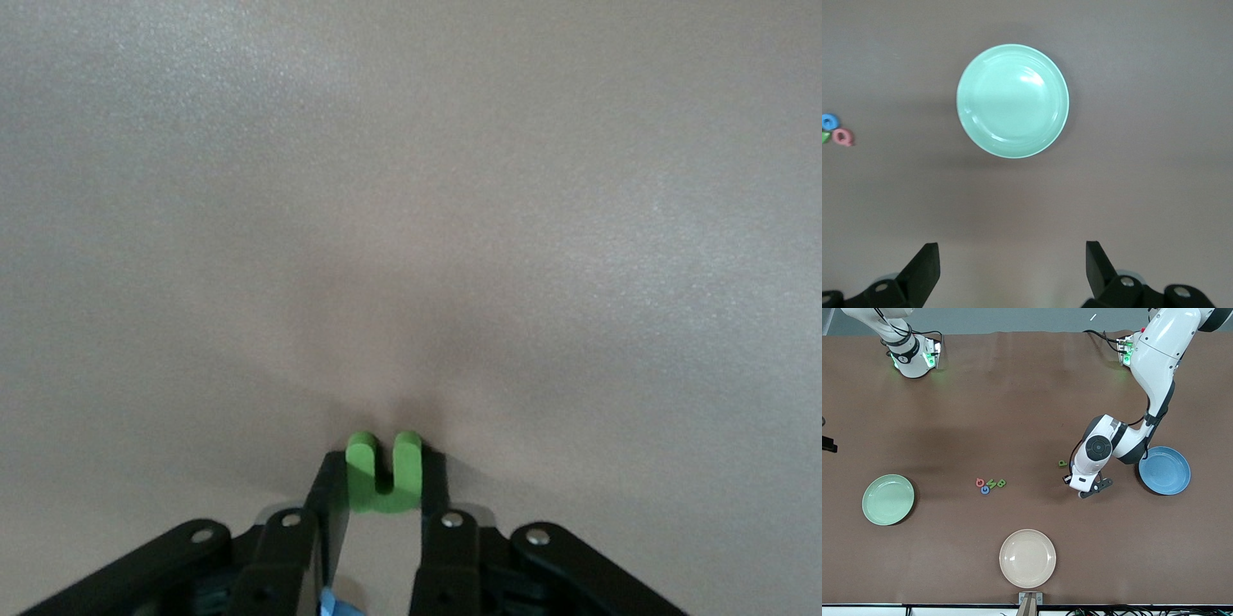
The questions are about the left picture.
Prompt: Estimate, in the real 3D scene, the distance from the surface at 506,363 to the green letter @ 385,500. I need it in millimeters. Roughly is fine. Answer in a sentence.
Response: A string stretched from the surface at 506,363 to the green letter @ 385,500 would measure 55 millimeters.

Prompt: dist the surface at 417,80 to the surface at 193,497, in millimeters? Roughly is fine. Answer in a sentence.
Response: A straight line from the surface at 417,80 to the surface at 193,497 would be 144 millimeters long.

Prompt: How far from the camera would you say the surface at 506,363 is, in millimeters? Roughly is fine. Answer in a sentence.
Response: The depth of the surface at 506,363 is 149 millimeters.

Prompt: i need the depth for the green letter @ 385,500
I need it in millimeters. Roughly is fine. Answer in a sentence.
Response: In this image, the depth of the green letter @ 385,500 is roughly 148 millimeters.

